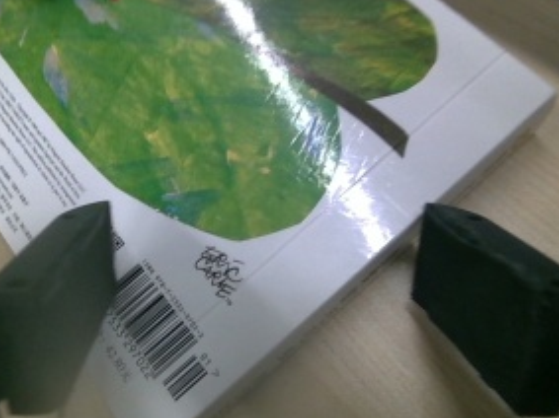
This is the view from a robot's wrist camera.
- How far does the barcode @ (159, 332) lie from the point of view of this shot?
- 8.7cm
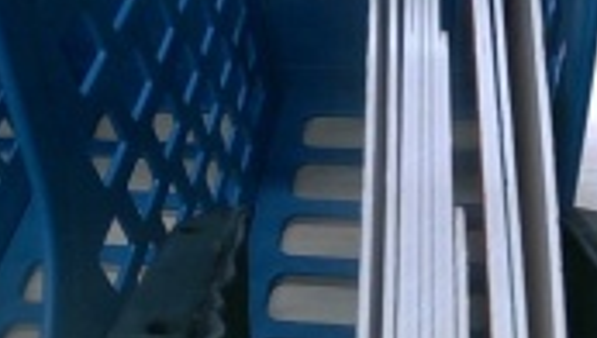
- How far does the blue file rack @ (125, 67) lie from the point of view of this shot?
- 15.7cm
